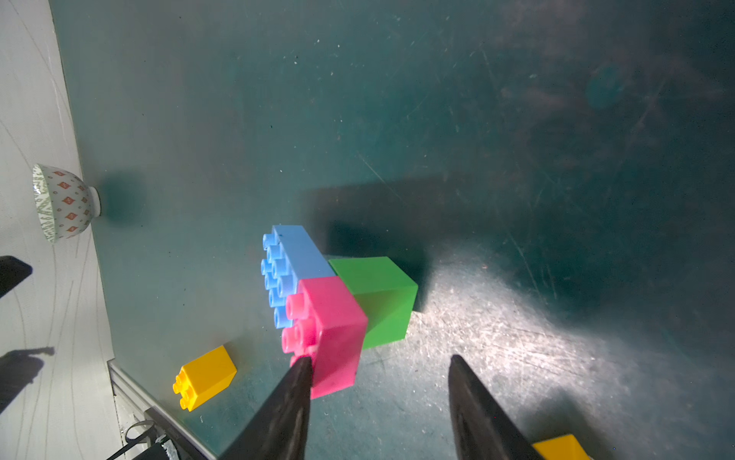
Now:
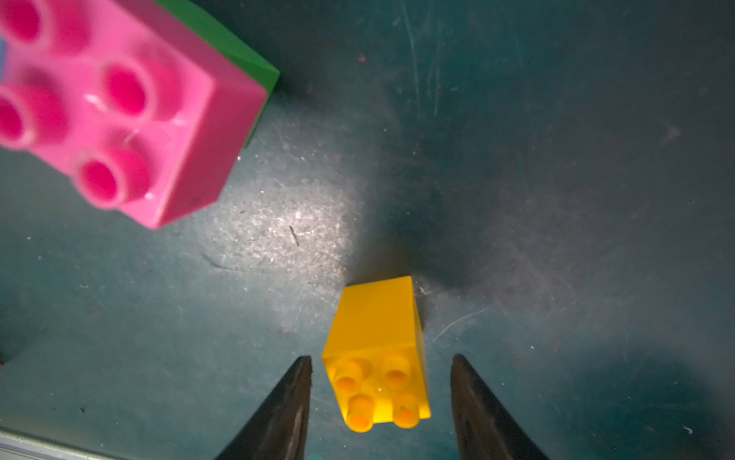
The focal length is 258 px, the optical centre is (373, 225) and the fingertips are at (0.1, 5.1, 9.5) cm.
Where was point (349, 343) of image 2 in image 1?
out of view
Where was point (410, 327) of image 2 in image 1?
out of view
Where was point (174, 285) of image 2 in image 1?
[376, 421]
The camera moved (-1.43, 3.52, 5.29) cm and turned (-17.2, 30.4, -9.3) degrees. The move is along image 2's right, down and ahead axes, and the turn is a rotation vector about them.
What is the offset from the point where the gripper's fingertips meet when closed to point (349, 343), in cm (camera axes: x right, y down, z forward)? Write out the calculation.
Match in image 1: out of view, so can't triangulate
Depth by eye: about 8.4 cm
Right of the camera: about -0.8 cm
Down from the camera: about 3.6 cm
From the fingertips = (right, down, depth) - fingertips = (-0.8, 3.6, 8.4) - (0.1, 5.1, 9.5) = (-0.9, -1.5, -1.1) cm
Is that point where the fingertips would close? no
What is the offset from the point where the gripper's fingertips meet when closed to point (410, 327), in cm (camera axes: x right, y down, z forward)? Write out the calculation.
Match in image 1: out of view, so can't triangulate
Depth by eye: about 8.7 cm
Right of the camera: about 1.2 cm
Down from the camera: about 3.2 cm
From the fingertips = (right, down, depth) - fingertips = (1.2, 3.2, 8.7) - (0.1, 5.1, 9.5) = (1.1, -1.9, -0.8) cm
Is that point where the fingertips would close? no
